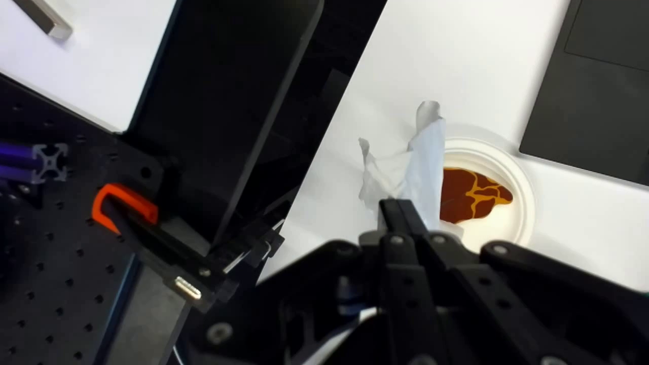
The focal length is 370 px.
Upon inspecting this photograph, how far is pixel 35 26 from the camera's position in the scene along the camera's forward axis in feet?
1.34

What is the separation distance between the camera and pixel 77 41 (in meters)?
0.41

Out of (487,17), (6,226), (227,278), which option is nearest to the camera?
(227,278)

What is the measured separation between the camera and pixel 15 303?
11.04 inches

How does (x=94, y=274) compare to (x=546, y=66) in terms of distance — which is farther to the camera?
(x=546, y=66)

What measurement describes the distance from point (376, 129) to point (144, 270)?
0.816 feet

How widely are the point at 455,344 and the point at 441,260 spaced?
0.03 meters

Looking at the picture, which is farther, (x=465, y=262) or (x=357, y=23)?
(x=357, y=23)

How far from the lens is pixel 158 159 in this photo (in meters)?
0.24

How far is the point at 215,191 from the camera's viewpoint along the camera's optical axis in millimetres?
255

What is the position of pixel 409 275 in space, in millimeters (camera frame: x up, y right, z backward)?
(-25, 22, -101)

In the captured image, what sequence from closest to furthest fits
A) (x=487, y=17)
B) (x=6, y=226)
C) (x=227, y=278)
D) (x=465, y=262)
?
(x=465, y=262) → (x=227, y=278) → (x=6, y=226) → (x=487, y=17)

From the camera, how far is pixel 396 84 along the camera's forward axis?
0.38 m

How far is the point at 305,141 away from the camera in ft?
1.30

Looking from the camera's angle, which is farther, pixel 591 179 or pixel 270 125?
pixel 591 179

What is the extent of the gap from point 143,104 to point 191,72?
4.0 cm

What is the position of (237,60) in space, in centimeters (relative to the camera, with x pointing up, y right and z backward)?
(7.9, -5.8, -23.8)

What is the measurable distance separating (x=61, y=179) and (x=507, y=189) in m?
0.39

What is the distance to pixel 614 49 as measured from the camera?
34.8 cm

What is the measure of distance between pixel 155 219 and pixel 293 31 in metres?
0.15

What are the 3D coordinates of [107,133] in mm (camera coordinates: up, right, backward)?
(33, -145, -246)

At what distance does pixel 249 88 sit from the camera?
240 millimetres

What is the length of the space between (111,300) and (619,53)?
482mm
